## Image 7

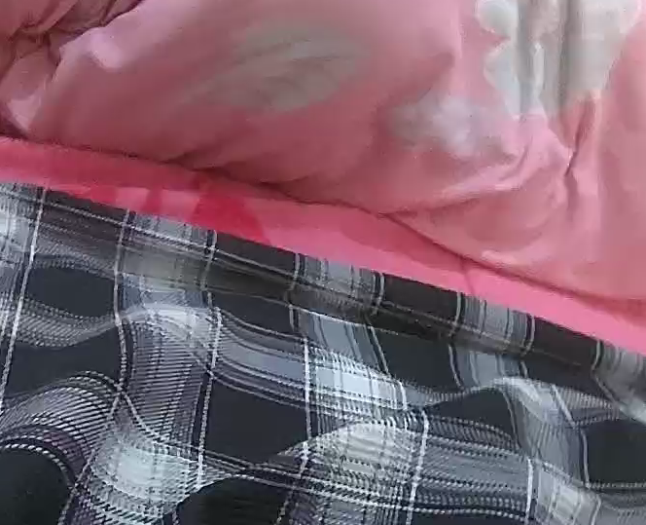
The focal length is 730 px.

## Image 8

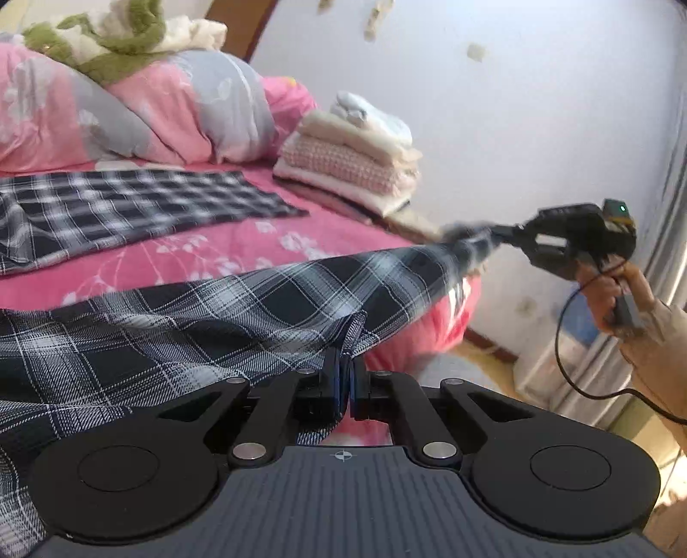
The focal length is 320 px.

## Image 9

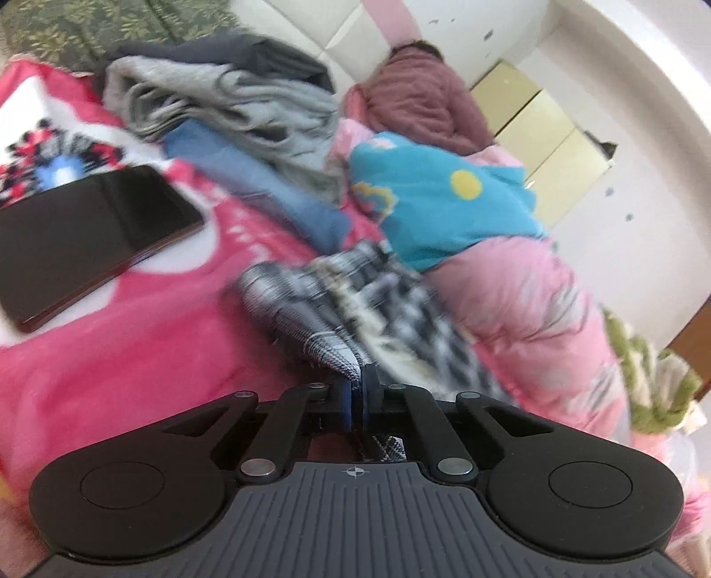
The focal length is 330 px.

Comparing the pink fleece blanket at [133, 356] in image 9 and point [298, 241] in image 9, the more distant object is point [298, 241] in image 9.
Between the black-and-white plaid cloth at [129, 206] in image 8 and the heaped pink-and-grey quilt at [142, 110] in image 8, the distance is 24.8 centimetres.
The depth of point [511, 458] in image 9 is 6.2 centimetres.
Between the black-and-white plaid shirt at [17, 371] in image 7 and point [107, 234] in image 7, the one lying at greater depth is point [107, 234] in image 7.
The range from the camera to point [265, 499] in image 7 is 16.0 centimetres.
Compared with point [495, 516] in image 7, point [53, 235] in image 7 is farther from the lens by 6.6 centimetres.
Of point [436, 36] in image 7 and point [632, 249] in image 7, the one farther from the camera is point [632, 249] in image 7.
